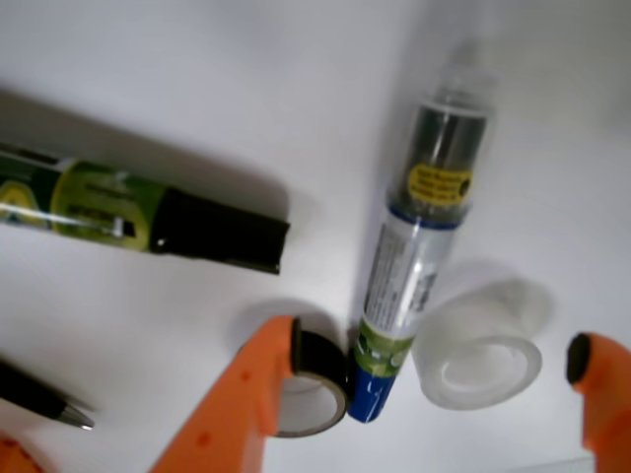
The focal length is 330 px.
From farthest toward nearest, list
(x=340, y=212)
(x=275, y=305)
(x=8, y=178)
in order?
(x=275, y=305), (x=340, y=212), (x=8, y=178)

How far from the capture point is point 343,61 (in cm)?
8.3

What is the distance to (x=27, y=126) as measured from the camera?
3.42 inches

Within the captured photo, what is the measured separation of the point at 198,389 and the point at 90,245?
0.269 ft

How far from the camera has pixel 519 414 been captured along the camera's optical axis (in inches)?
7.09

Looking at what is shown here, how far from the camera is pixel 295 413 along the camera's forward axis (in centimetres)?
15.1

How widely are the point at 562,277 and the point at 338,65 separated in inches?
4.38

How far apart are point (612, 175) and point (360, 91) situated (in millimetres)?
84

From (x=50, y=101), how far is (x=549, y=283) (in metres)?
0.168

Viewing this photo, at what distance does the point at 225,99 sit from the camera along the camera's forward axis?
0.086 metres

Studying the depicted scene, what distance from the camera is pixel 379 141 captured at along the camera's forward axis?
0.310ft

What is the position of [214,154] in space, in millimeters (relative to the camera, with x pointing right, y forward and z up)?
(-31, 94, 25)

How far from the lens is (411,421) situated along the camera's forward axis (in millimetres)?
179

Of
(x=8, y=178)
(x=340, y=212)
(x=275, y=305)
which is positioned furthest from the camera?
(x=275, y=305)

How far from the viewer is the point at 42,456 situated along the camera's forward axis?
0.182 metres

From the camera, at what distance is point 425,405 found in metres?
0.171

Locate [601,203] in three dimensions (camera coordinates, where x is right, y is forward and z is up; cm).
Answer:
(9.0, 10.9, 1.3)

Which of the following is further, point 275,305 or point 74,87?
point 275,305

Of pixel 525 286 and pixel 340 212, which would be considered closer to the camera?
pixel 340 212

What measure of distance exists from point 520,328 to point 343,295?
6.6cm

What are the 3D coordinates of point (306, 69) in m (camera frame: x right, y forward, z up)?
(-0.005, 0.084, 0.043)

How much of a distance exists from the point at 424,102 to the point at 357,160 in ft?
0.082
